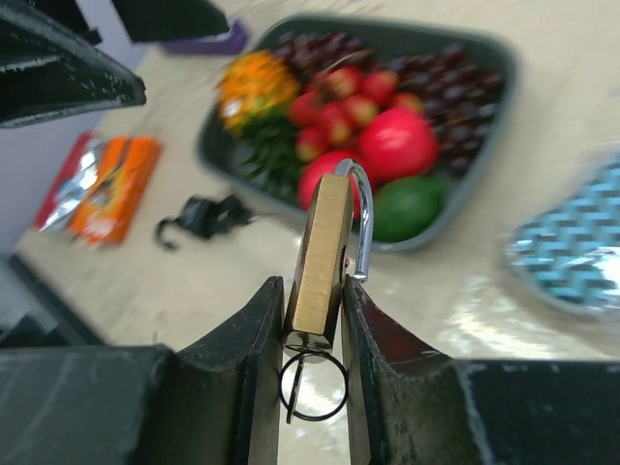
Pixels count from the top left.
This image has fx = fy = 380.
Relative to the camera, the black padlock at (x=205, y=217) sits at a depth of 49.5 cm.
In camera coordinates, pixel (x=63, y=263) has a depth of 61.7 cm.
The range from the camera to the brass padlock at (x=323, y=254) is 11.0 cm.
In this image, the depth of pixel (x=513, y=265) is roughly 31.2 cm.
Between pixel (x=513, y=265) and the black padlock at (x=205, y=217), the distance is 36.1 cm.
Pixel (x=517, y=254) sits 30.9 cm from the camera.
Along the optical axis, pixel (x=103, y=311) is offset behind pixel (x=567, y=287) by 26.1 cm.
